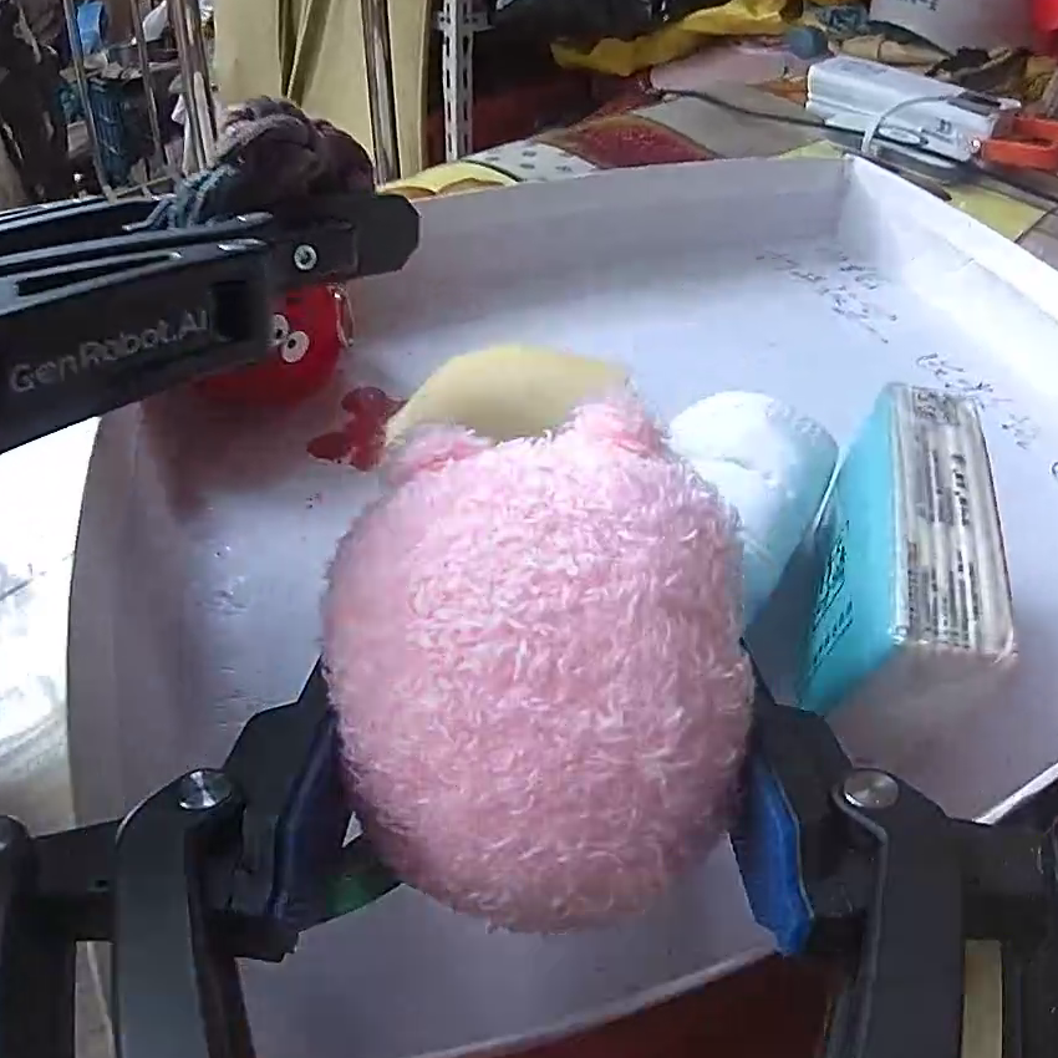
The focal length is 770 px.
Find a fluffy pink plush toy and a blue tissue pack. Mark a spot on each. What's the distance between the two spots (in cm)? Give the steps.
Fluffy pink plush toy: at (540, 660), depth ≈ 8.4 cm
Blue tissue pack: at (908, 535), depth ≈ 12.1 cm
Offset across the image ≈ 6.4 cm
Depth offset = 12.1 - 8.4 = 3.7 cm
Distance = sqrt(offset across the image^2 + depth offset^2) = sqrt(6.4^2 + 3.7^2) = 7.4 cm
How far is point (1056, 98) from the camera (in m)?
0.52
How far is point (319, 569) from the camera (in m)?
0.18
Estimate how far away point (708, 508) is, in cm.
10.1
